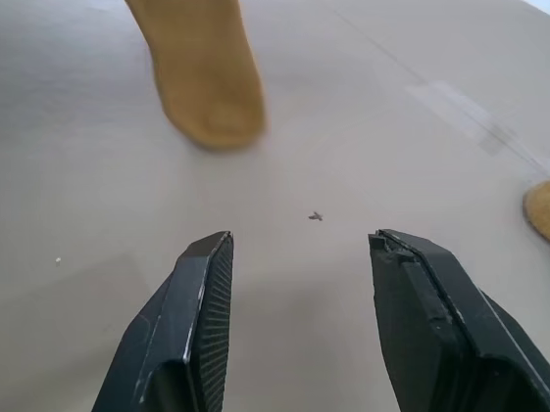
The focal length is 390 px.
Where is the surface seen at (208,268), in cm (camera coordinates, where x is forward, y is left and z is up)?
(7.4, 1.3, -1.2)

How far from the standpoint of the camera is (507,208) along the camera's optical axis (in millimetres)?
277

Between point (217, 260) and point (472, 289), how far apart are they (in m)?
0.047

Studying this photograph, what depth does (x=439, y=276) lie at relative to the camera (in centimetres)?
6.9

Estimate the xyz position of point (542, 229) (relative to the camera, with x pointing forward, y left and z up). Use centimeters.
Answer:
(26.2, -18.1, -1.6)

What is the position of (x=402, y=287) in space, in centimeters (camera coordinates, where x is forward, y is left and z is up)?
(7.4, -2.4, -1.5)

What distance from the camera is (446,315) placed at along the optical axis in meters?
0.063

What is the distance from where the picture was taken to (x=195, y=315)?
0.209 feet

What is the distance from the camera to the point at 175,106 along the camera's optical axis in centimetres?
25.9

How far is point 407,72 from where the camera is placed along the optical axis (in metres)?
0.383

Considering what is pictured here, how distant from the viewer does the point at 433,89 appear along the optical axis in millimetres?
372

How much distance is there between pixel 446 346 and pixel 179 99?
0.237 meters

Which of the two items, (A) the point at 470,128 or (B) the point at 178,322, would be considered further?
(A) the point at 470,128

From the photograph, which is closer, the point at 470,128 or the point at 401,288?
the point at 401,288

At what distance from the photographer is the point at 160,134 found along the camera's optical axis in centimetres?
25.1

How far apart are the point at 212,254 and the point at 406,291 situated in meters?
0.038

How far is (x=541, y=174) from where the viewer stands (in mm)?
314

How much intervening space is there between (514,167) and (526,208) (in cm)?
5.0

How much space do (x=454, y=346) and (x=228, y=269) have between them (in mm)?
51
